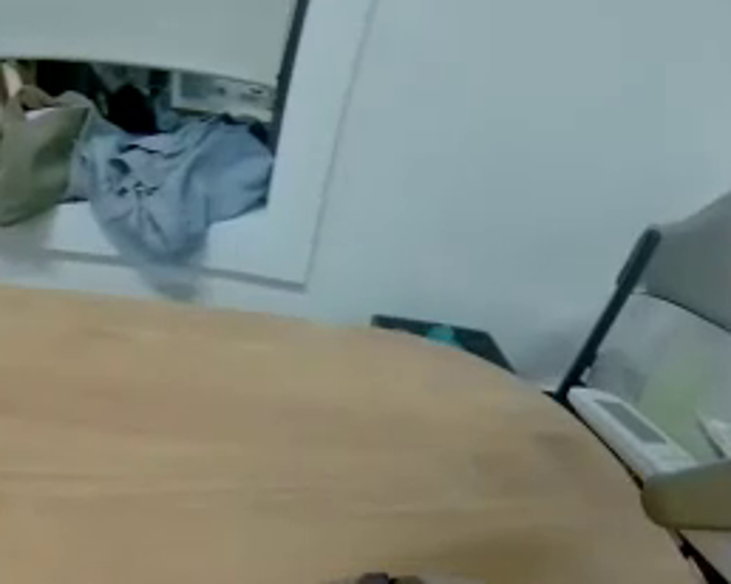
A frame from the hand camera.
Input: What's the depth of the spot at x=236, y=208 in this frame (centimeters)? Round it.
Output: 81 cm
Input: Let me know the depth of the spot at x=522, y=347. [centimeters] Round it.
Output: 100 cm
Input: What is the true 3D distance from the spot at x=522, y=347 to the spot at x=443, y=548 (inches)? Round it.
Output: 33 in
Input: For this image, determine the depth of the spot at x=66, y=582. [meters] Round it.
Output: 0.15 m
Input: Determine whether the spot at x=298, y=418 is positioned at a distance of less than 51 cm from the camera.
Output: Yep
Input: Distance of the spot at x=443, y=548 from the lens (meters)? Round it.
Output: 0.22 m
